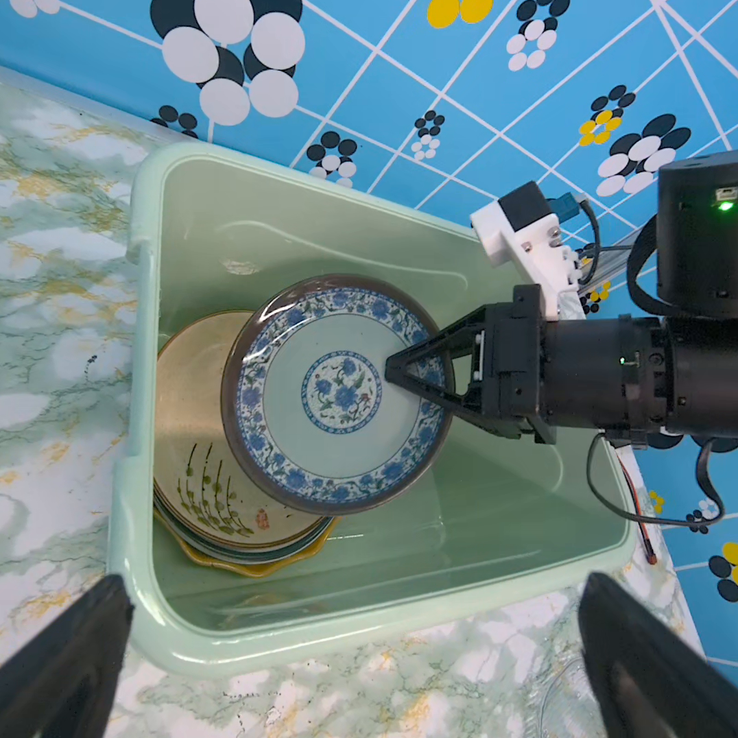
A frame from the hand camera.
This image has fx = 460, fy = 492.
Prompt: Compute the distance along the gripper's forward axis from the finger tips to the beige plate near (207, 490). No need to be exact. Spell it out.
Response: Eight inches

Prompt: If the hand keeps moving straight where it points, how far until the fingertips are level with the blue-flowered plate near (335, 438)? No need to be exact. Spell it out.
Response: Seven inches

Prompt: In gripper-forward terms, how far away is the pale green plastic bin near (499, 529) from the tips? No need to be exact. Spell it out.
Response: Ten inches

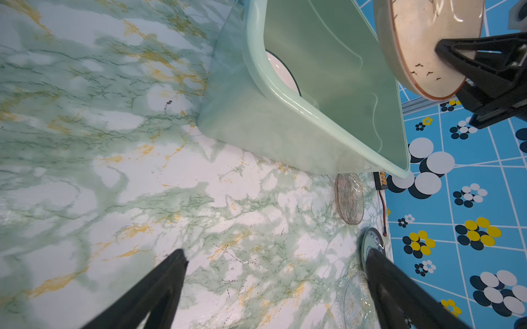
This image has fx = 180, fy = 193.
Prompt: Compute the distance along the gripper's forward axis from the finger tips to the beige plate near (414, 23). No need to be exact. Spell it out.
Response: Seven inches

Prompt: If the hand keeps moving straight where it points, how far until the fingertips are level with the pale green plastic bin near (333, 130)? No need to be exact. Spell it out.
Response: Five inches

